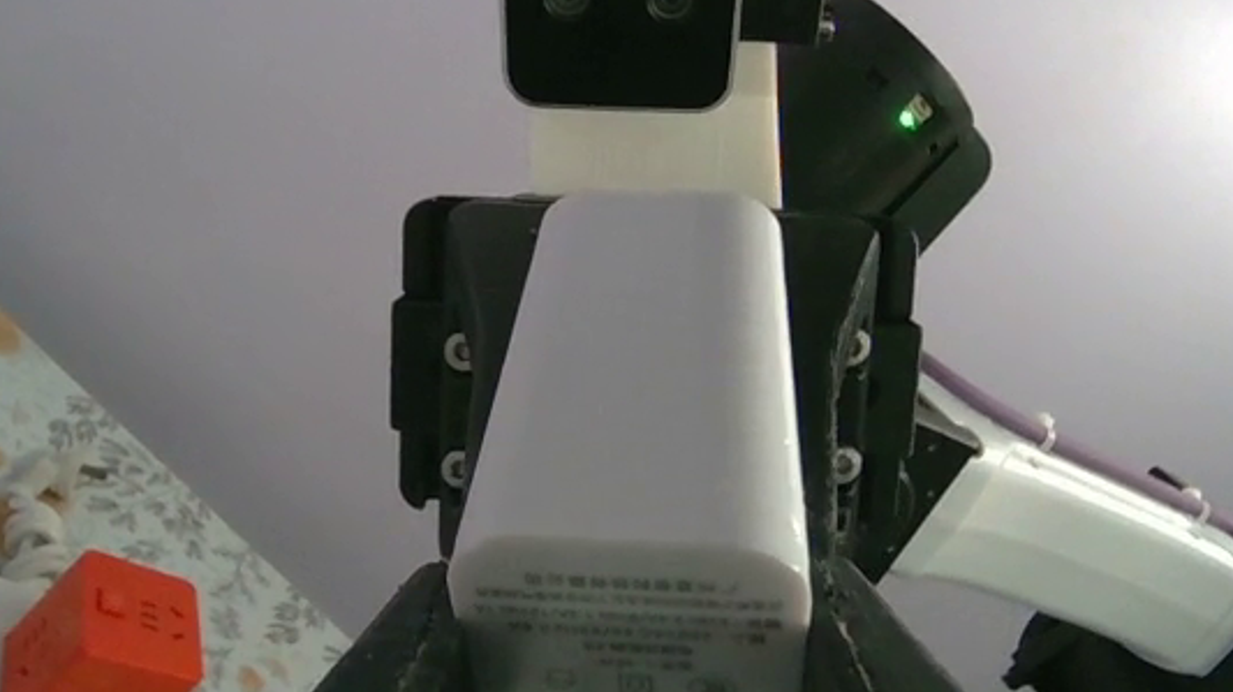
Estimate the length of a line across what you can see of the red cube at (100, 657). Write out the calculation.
Actual size ≈ 9.1 cm
Edges: (5, 640), (201, 675)
Apparent size = √((201 - 5)² + (675 - 640)²) = 199 px
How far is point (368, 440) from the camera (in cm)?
74.5
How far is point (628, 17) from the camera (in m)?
0.172
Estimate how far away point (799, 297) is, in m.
0.150
